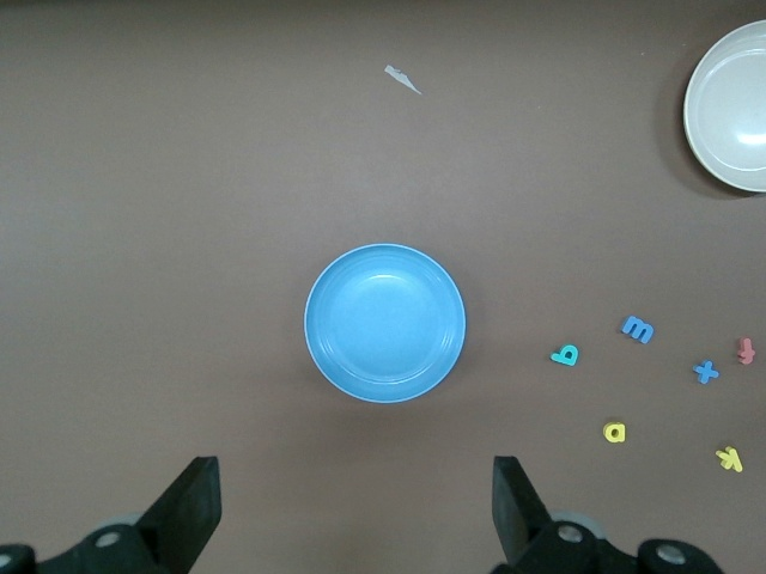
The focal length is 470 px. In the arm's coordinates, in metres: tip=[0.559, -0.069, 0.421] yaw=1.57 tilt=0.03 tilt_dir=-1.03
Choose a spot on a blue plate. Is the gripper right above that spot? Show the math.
Blue plate: pixel (384, 322)
Spot straight below the gripper: (388, 306)
Error right in the image ≈ -0.005 m
Error up in the image ≈ -0.021 m
Image right, in the arm's axes = (cos(yaw), sin(yaw)) = (cos(1.57), sin(1.57)) = (0.001, 1.000)
Image up, in the arm's axes = (-sin(yaw), cos(yaw)) = (-1.000, 0.001)
Move = error right * image right + error up * image up = -0.005 * (0.001, 1.000) + (-0.021) * (-1.000, 0.001) = (0.021, -0.005) m
Goal = tip + move = (0.559, -0.069) + (0.021, -0.005) = (0.580, -0.074) m
Length of the move = sqrt(0.021^2 + (-0.005)^2) = 0.022 m
Lined up (within 0.02 m)? 0.022 >= 0.02, so no
